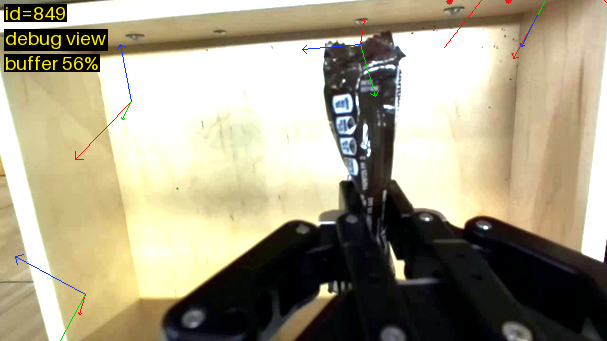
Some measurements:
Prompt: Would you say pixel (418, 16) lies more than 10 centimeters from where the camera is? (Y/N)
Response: Y

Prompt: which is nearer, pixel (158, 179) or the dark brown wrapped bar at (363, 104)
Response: the dark brown wrapped bar at (363, 104)

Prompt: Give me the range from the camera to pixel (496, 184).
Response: 28.8 centimeters

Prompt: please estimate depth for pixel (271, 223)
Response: 31.4 centimeters

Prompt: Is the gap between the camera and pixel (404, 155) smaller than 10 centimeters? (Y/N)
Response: N

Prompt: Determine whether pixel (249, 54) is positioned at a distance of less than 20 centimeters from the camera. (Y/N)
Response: N

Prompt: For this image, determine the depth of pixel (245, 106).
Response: 29.2 centimeters

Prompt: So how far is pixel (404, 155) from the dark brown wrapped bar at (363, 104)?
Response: 16.5 centimeters

